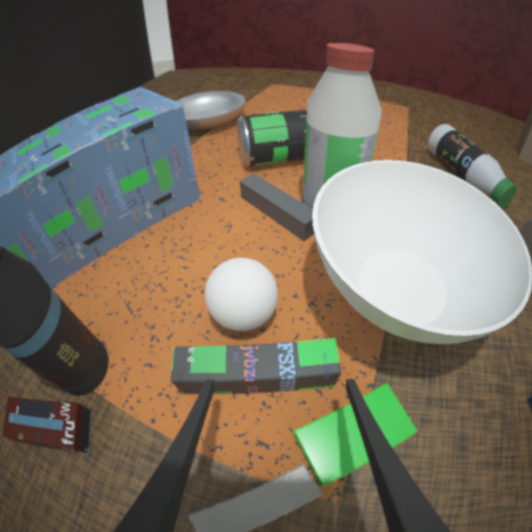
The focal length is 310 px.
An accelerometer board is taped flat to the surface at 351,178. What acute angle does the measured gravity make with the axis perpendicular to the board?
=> 78 degrees
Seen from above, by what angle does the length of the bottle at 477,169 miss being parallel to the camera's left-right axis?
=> 74 degrees
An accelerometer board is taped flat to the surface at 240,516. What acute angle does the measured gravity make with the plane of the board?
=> 90 degrees
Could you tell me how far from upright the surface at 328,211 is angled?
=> 22 degrees
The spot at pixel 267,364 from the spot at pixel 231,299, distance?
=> 3.8 cm
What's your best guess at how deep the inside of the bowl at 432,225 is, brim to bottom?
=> 5.6 cm
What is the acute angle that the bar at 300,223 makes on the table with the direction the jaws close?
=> 46 degrees
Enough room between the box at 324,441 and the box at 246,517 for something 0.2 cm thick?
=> yes
